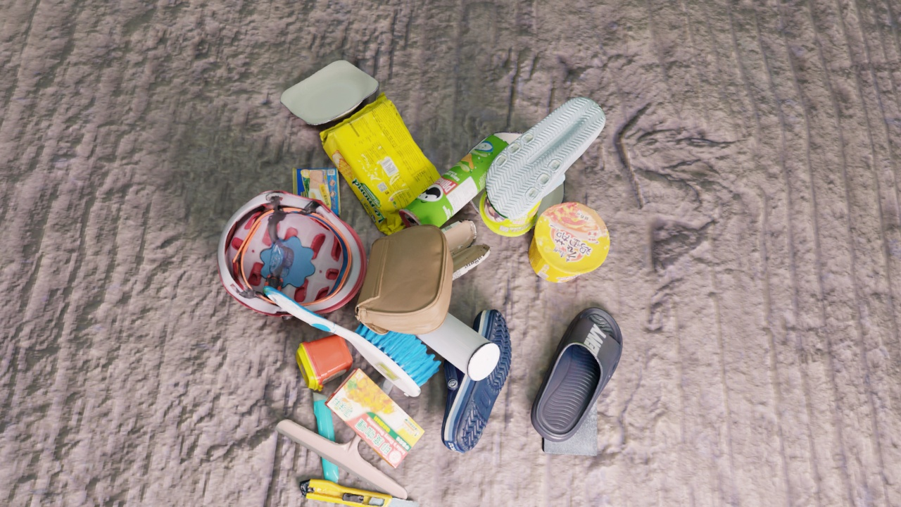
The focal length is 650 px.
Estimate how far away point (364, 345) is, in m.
1.028
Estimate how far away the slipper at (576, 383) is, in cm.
112.9
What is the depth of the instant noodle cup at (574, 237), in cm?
119.7
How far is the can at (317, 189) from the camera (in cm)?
119.5
